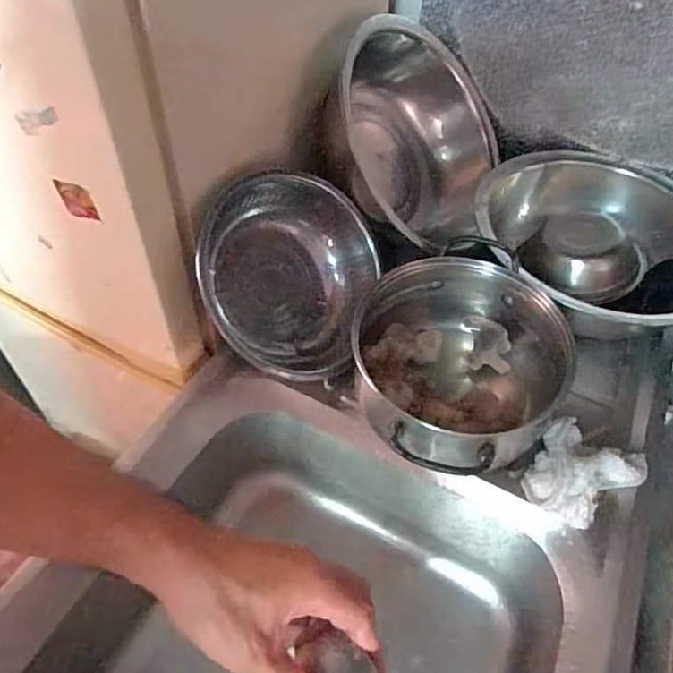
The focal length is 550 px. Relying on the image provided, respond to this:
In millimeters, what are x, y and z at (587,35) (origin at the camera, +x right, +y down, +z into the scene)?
(345, -414, 706)

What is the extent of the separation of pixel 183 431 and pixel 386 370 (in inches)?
10.08

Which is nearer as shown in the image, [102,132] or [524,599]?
[102,132]

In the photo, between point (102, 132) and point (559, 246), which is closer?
point (102, 132)

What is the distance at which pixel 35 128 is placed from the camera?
0.50 meters

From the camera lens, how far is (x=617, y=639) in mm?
495

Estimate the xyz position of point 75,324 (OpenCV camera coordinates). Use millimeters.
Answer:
(-349, -19, 775)

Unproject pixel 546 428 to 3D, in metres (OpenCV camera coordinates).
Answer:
(0.225, 0.097, 0.589)

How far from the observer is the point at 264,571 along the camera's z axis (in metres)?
0.35

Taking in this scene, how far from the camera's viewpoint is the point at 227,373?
686 mm

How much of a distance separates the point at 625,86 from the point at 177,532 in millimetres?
778

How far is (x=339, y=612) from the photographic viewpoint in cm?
36.4

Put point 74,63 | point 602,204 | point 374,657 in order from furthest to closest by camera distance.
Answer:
1. point 602,204
2. point 74,63
3. point 374,657

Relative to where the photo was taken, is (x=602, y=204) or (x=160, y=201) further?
(x=602, y=204)

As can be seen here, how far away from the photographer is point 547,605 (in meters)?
0.62

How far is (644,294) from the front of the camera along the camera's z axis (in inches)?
29.85

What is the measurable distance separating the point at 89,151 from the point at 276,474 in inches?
17.44

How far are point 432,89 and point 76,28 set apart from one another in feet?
1.73

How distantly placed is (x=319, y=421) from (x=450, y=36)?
0.60 m

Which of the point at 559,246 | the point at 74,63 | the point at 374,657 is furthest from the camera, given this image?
the point at 559,246

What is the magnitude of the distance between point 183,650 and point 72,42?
0.60 meters

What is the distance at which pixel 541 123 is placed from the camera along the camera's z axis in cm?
81.1

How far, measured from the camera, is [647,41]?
2.226ft
